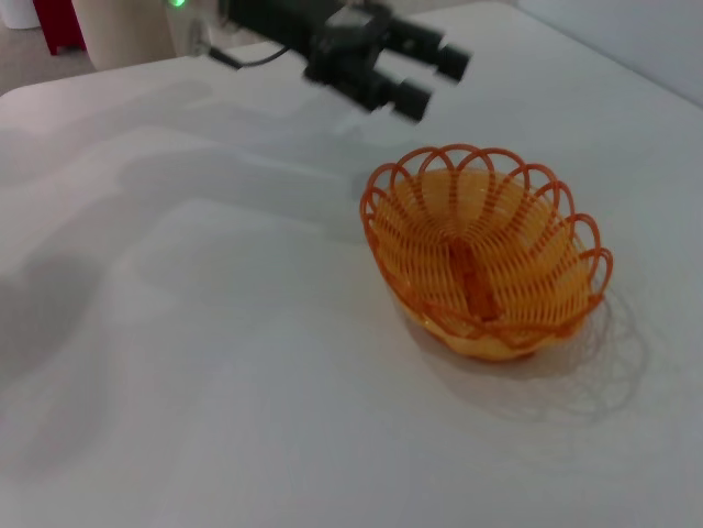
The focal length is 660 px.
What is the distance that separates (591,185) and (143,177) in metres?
0.34

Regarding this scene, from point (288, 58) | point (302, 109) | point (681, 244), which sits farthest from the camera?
point (288, 58)

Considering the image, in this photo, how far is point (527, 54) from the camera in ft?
2.19

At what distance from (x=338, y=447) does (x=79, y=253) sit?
24.3 centimetres

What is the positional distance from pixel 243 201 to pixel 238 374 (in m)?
0.17

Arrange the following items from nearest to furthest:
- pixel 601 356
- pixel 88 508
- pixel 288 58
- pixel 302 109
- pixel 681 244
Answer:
pixel 88 508, pixel 601 356, pixel 681 244, pixel 302 109, pixel 288 58

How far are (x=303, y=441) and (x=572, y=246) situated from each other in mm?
181

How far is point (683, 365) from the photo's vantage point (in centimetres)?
33.1

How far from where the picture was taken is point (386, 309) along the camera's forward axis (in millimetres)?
379

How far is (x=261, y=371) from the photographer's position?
348 millimetres

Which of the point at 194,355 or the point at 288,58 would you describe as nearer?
the point at 194,355

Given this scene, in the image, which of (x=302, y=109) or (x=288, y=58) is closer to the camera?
(x=302, y=109)

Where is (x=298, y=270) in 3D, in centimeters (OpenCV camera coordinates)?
(-3.8, 0.3, 41.5)

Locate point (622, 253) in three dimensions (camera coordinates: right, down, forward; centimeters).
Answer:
(15.9, -0.7, 40.4)

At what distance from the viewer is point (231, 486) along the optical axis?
0.29m

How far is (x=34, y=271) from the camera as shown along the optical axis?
0.43 m

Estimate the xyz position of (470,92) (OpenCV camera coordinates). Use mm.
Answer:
(101, -156, 605)

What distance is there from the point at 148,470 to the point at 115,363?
7.8 cm

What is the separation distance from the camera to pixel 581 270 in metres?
0.35

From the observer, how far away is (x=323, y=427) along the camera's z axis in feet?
1.04

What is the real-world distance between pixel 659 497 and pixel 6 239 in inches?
16.94

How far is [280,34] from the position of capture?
40.5 centimetres

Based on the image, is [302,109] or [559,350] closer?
[559,350]
